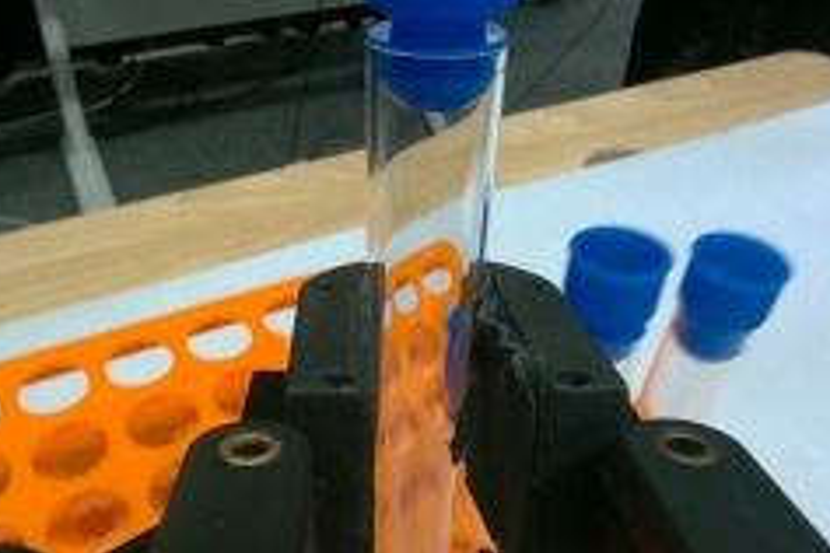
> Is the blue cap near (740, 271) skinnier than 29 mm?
yes
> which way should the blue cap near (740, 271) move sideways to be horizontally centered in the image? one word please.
left
